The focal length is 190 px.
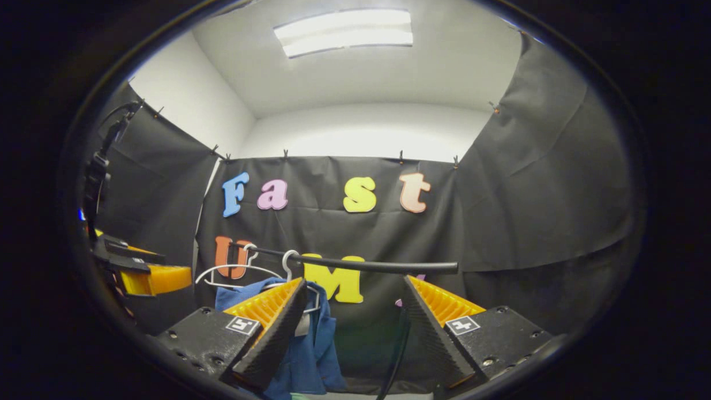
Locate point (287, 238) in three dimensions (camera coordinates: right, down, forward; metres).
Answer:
(-0.390, 0.245, 0.976)

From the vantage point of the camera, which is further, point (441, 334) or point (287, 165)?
point (287, 165)

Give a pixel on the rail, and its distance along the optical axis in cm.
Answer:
(376, 264), 26.7 cm

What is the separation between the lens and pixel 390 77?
6.763ft

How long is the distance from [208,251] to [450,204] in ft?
5.455

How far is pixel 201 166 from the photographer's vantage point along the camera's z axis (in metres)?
1.067

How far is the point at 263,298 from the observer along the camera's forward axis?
92 millimetres

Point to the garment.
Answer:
(313, 352)

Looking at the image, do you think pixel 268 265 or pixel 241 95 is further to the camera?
pixel 241 95

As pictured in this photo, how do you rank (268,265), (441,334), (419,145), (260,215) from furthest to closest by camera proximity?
(419,145) > (260,215) > (268,265) > (441,334)

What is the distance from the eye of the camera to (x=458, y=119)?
220.8 centimetres

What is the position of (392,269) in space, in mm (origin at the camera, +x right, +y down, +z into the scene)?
(54, 114, 246)

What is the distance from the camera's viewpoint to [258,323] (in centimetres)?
6.3

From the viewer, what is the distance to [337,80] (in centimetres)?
219.6

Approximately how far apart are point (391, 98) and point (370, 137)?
3.434 ft

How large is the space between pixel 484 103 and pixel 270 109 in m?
3.735

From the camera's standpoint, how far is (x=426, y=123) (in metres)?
2.203

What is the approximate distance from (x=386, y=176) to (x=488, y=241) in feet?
2.493

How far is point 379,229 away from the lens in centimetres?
99.5
